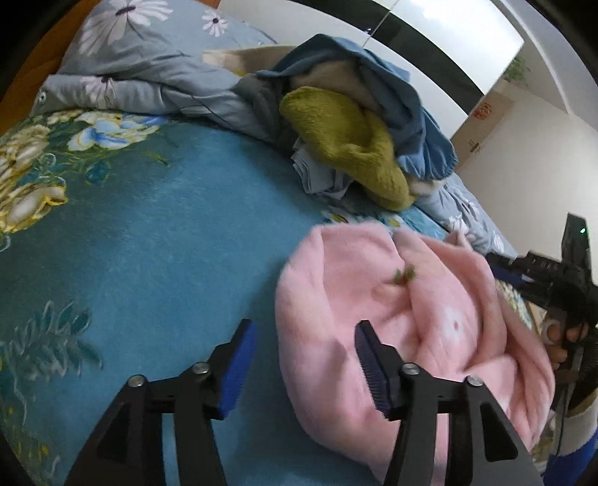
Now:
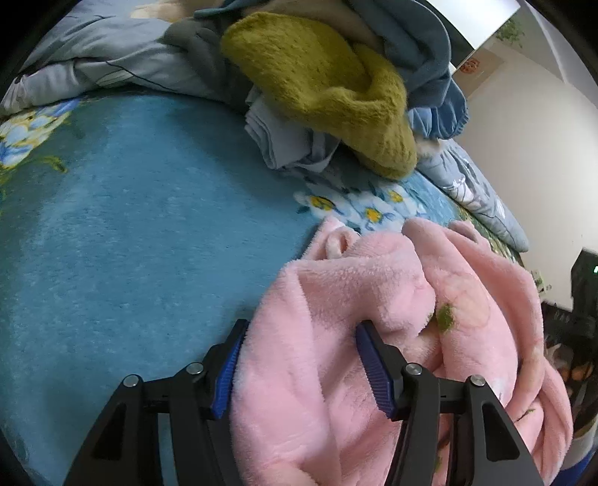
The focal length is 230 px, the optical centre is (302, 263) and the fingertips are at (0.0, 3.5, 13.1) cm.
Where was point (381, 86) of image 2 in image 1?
[375, 142]
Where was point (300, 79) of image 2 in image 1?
[329, 137]
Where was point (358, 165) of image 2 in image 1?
[366, 198]
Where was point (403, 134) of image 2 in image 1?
[393, 174]
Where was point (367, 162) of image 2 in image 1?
[371, 196]
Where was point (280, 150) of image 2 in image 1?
[314, 182]
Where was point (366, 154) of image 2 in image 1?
[368, 187]
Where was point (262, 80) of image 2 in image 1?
[306, 136]
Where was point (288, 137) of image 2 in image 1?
[320, 173]
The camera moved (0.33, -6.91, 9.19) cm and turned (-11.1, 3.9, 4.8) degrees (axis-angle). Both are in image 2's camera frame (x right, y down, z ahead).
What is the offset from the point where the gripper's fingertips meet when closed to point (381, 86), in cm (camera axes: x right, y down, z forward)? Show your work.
Same point in image 1: (375, 142)
Lens distortion: too large to triangulate
Depth ≈ 12.3 cm
Right of the camera ≈ 5.7 cm
Down from the camera ≈ -12.9 cm
Offset = (right, down, depth) - fingertips = (5.7, -12.9, 12.3) - (0.0, 3.5, 13.1) = (5.7, -16.4, -0.8) cm
Would the fingertips close on that exact spot? no
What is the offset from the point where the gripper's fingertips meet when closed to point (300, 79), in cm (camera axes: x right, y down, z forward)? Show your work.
Same point in image 1: (329, 137)
Lens distortion: too large to triangulate
Depth ≈ 12.8 cm
Right of the camera ≈ -0.2 cm
Down from the camera ≈ -13.5 cm
Offset = (right, down, depth) - fingertips = (-0.2, -13.5, 12.8) - (0.0, 3.5, 13.1) = (-0.2, -17.0, -0.3) cm
Would the fingertips close on that exact spot? no
